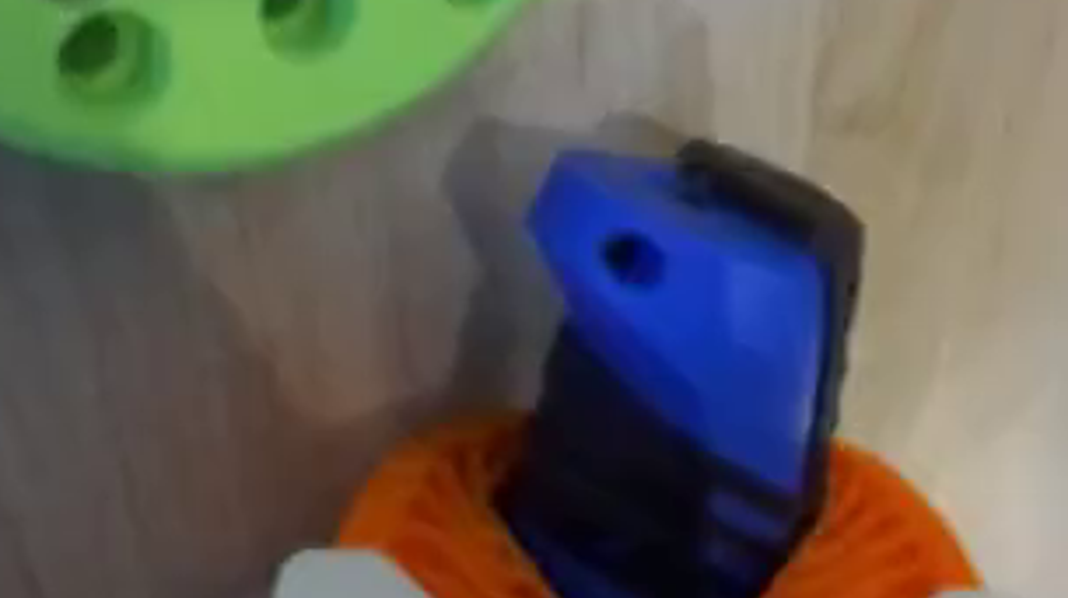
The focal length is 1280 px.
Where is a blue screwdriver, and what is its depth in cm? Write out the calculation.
Pixel: (684, 393)
Opposite edges: (509, 467), (817, 511)
Size in pixels = sqrt((817 - 509)^2 + (511 - 467)^2) = 311 px
Actual size: about 4.4 cm
Distance = focal length * actual size / size in pixels = 1280 * 4.4 / 311 = 18.1 cm
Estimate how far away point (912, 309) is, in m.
0.262
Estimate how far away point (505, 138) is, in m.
0.174
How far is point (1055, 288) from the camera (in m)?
0.300
